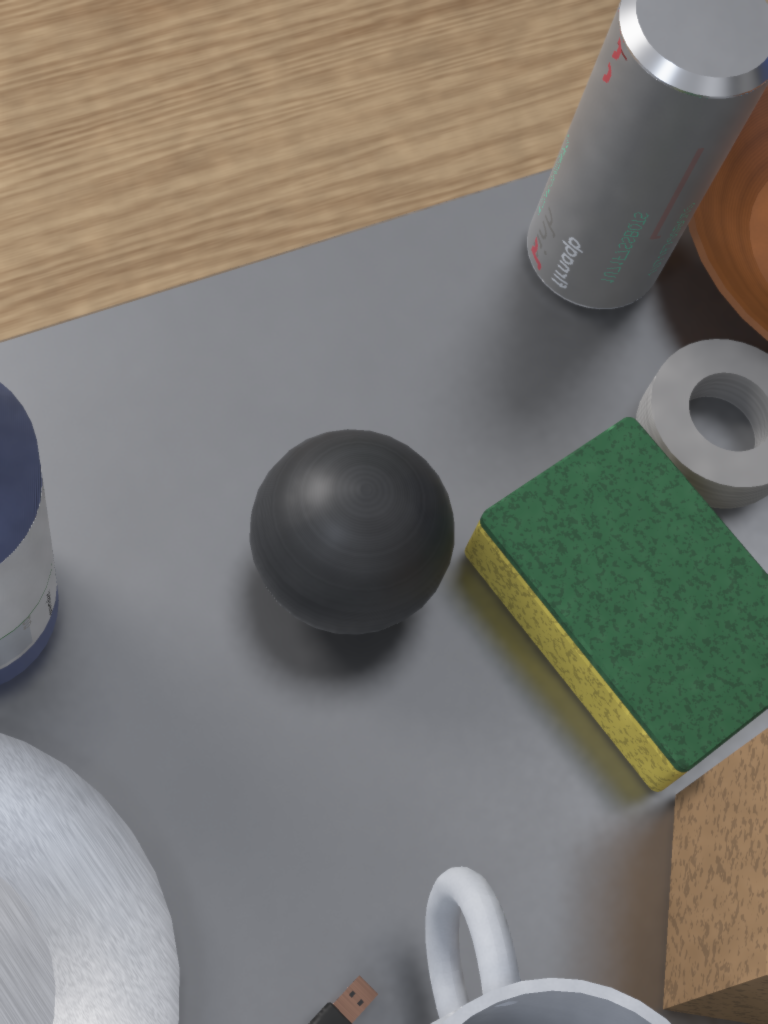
Q1. How far away does the sponge at (634, 598) sit from the point where this was shot, in millimeters?
A1. 505 mm

Q2. The can at (646, 144) from the sponge at (634, 598), distance, in millimeters?
A2. 147 mm

Q3. How much farther into the scene does the spot at (554, 125) lie than the can at (646, 144), in millimeters?
A3. 1281 mm

Q4. what depth is the ball at (352, 531) at
Report lengths in millimeters.
A4. 467 mm

Q5. Judging from the image, how far is the spot at (505, 1018) from the ball at (352, 531), in millimeters?
A5. 148 mm

Q6. How much distance lies between the spot at (554, 125) and the spot at (164, 123), point to point, in millimeters?
A6. 446 mm

